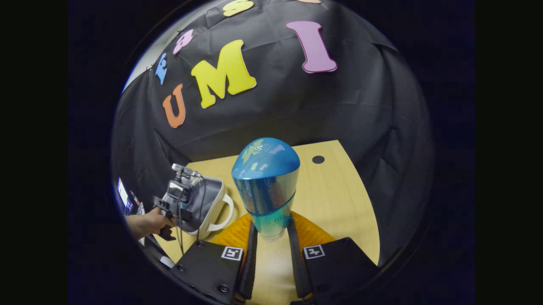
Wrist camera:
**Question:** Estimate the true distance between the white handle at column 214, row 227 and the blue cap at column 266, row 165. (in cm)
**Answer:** My estimate is 42.4cm.

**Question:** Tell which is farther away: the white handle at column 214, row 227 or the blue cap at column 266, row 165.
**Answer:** The white handle, I'd say.

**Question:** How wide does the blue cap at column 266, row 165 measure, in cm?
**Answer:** It's about 4.0cm across.

